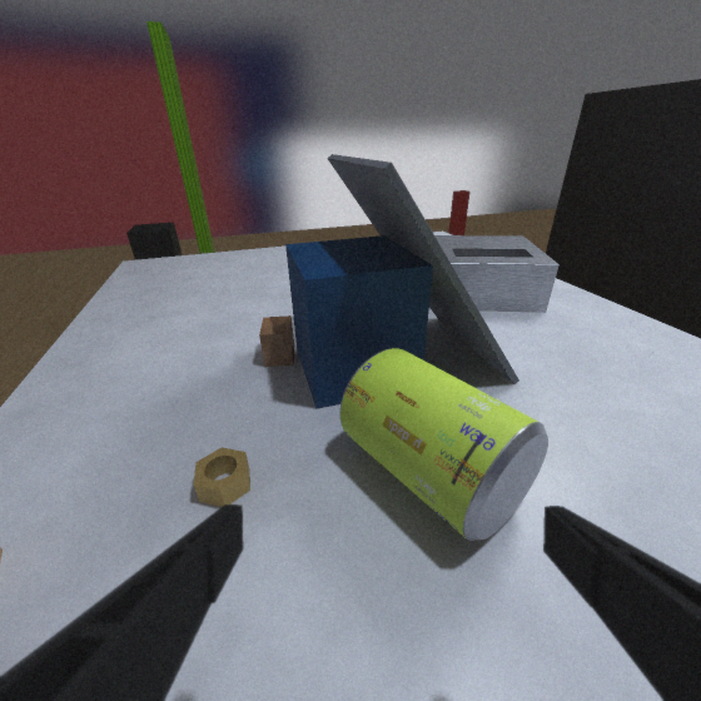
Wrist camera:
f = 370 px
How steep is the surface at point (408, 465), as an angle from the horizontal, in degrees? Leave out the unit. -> 82
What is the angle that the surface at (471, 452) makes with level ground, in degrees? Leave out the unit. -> 39
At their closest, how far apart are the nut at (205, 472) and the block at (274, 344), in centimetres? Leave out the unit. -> 12.8
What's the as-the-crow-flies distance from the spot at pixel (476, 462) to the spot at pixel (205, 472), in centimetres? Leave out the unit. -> 16.9
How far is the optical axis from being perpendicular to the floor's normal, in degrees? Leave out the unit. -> 30
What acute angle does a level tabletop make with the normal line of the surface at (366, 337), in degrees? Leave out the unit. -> 0
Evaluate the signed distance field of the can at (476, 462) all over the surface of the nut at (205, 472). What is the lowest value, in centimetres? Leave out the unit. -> 6.7
